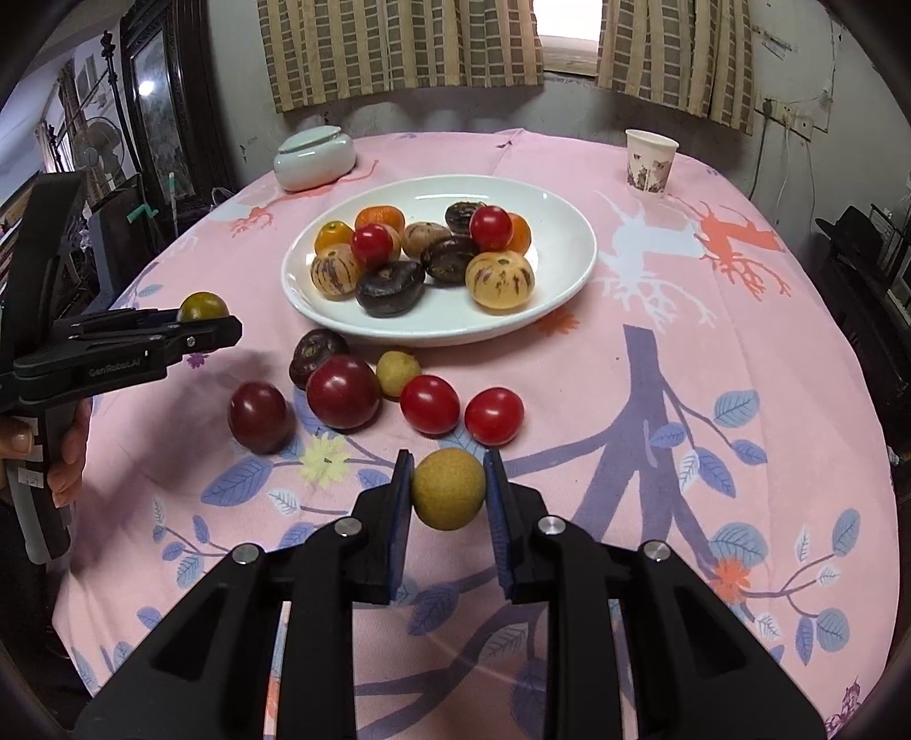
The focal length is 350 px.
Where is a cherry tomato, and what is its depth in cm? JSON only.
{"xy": [428, 402], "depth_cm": 17.4}
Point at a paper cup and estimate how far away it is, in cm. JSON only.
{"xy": [649, 152], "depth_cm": 31.4}
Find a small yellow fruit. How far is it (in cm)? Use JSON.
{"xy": [447, 484], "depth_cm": 10.3}
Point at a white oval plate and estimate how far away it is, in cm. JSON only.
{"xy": [561, 255], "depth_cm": 26.5}
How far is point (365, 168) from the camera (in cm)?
47.2
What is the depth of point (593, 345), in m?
0.22
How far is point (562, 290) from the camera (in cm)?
21.9
